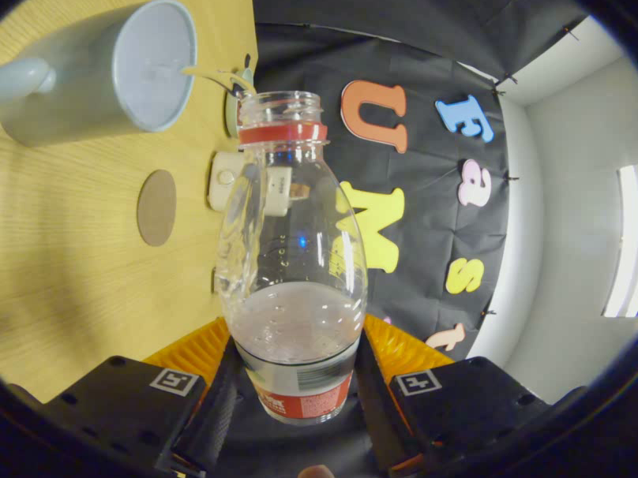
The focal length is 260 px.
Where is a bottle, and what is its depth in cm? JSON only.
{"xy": [292, 251], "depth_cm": 8.6}
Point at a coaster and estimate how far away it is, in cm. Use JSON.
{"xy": [156, 207], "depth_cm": 28.8}
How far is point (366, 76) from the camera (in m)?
0.919
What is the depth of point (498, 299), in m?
1.249
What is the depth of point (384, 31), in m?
0.853
